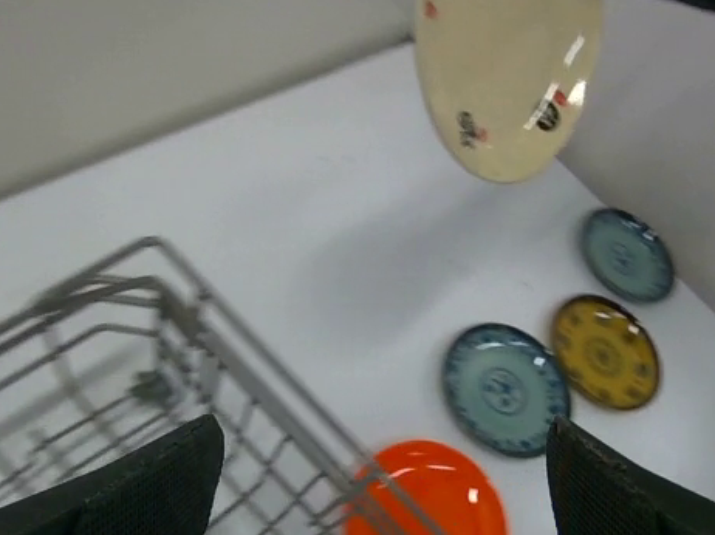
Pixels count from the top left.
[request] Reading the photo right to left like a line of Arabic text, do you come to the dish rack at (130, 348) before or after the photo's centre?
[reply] after
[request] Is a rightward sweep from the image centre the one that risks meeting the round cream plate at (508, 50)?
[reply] yes
